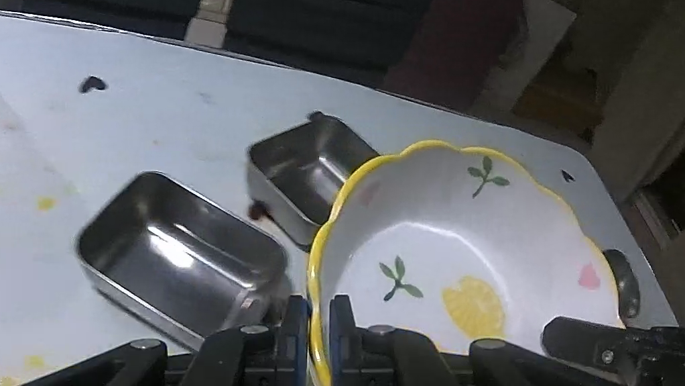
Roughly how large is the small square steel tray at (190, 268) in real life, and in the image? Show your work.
Physical span ≈ 14.4 cm
Edge pixels: (99, 213), (265, 313)
Apparent span = √((265 − 99)² + (313 − 213)²) = 194 px
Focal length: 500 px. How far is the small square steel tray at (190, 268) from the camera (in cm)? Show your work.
Depth = focal length × physical span ÷ apparent span = 500 × 14.4 ÷ 194 = 37.1 cm
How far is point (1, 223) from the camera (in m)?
0.333
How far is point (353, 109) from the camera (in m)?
0.619
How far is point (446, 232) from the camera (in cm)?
21.2
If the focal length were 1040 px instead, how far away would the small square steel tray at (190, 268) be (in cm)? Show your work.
Depth = focal length × physical span ÷ apparent span = 1040 × 14.4 ÷ 194 = 77.2 cm
